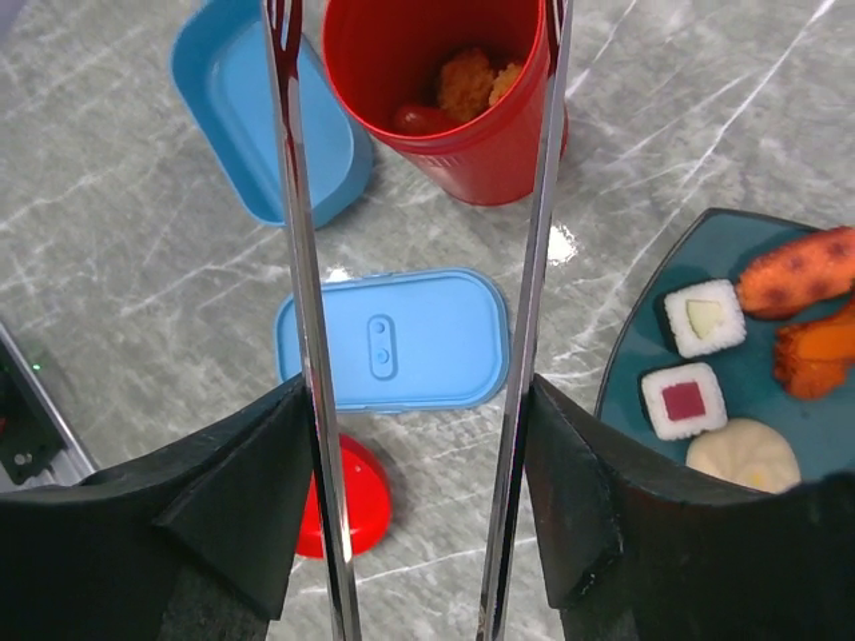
how much to nudge the hand left or right for the food @ (746, 454)
(in cm) Spell it out.
eighteen centimetres right

Is it a move to the right to line the TCP up with the dark teal plate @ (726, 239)? Yes or no?
yes

Which way to the tall red cup from the tool tip, left or right?
left

Relative to my gripper, is the red round lid on the left or the right?
left

